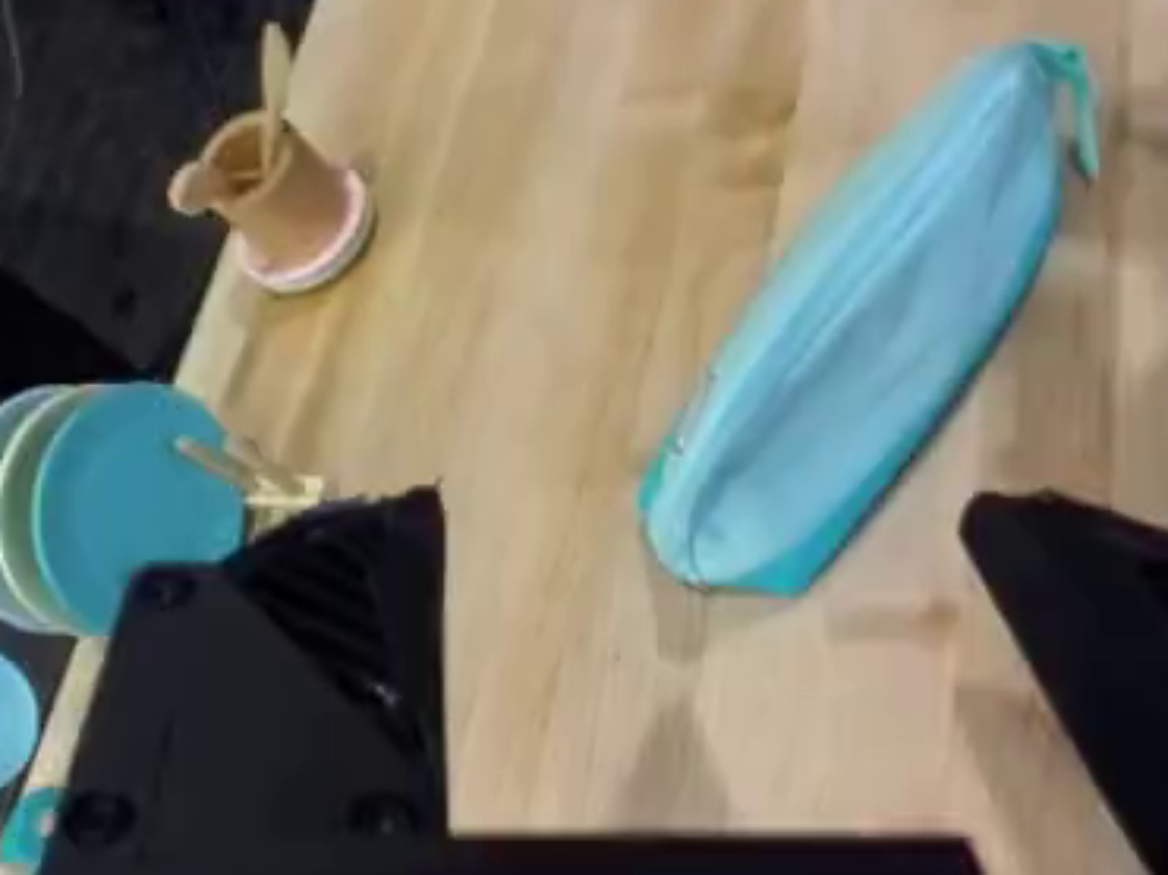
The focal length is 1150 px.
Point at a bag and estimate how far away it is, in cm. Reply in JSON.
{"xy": [886, 300], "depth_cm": 38.8}
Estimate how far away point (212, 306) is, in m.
0.65
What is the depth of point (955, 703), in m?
0.40
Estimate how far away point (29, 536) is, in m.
0.47
